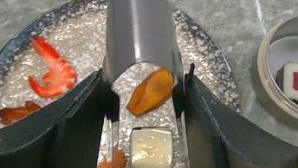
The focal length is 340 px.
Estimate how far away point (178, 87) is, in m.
0.13
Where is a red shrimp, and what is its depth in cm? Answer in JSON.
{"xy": [51, 73], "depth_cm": 36.4}
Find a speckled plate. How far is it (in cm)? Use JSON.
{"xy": [13, 57], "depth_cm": 37.3}
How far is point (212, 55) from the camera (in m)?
0.38
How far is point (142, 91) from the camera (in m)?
0.35
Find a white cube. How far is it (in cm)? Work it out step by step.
Pixel: (152, 150)
Edges: (130, 150), (172, 150)
Apparent size = 172 - 130 = 42 px
Actual size ~ 4.1 cm
Distance = focal length * actual size / apparent size = 340 * 4.1 / 42 = 33.2 cm
